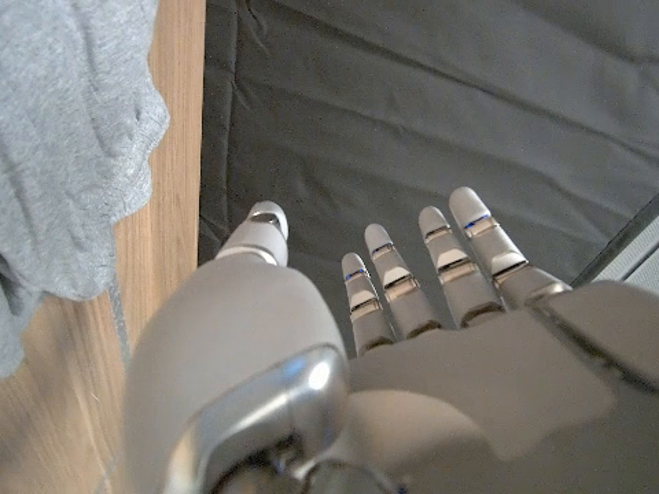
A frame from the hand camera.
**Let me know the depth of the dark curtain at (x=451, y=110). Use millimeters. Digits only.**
491

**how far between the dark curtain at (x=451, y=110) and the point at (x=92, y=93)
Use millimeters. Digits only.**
461

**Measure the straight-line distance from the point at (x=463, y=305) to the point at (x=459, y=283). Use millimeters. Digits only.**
10

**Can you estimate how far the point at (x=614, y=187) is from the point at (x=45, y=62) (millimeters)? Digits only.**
740

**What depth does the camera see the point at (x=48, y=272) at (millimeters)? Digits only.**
232

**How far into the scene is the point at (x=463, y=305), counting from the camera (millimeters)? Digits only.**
104

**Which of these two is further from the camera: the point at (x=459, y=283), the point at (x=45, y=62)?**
point at (x=45, y=62)

